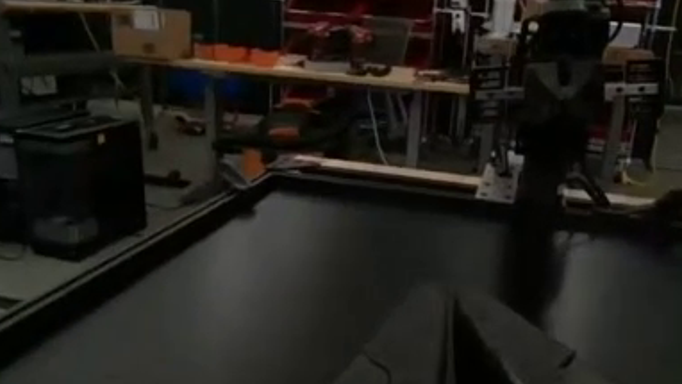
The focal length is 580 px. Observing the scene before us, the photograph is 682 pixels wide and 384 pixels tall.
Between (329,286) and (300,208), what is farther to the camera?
(300,208)

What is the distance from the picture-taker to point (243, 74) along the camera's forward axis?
261.3cm

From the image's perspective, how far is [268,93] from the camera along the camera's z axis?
3.370 metres

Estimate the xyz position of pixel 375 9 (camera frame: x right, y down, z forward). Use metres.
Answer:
(0.220, -1.102, 3.540)

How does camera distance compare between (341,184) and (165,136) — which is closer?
(341,184)

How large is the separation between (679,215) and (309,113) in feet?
6.736

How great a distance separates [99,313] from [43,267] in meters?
1.988

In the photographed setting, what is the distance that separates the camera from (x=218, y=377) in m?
0.391

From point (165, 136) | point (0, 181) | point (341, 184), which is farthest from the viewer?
point (165, 136)

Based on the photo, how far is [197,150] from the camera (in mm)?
3477

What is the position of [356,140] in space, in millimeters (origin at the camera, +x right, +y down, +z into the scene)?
(82, -252, 2859)

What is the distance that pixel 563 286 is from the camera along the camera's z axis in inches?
20.81

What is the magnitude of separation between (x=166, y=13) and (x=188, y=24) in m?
0.098

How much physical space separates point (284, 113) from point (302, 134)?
0.710 ft

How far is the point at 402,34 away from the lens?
2.891 m

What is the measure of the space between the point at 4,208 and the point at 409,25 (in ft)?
6.538

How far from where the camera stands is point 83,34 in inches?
130.86

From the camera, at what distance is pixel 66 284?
484 mm

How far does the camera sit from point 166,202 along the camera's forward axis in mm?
2785

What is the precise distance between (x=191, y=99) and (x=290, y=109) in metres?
1.263

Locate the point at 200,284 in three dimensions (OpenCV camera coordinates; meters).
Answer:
(-0.121, 0.082, 0.521)

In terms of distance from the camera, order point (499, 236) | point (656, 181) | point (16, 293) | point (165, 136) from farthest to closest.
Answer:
1. point (165, 136)
2. point (656, 181)
3. point (16, 293)
4. point (499, 236)
